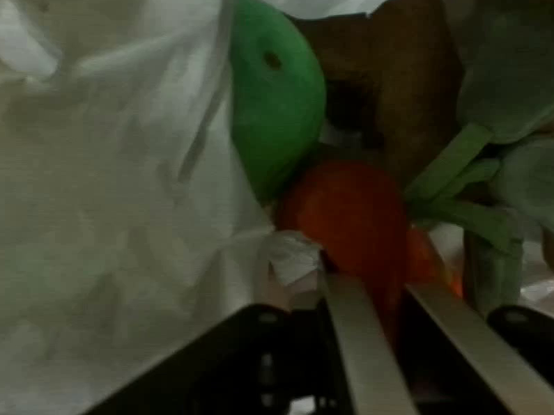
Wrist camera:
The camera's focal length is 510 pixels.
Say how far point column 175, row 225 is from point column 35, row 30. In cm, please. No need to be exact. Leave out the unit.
6

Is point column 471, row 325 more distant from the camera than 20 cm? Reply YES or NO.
NO

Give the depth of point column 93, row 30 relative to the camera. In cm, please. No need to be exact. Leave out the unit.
13

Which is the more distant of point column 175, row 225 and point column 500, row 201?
point column 500, row 201

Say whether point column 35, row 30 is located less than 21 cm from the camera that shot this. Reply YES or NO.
YES

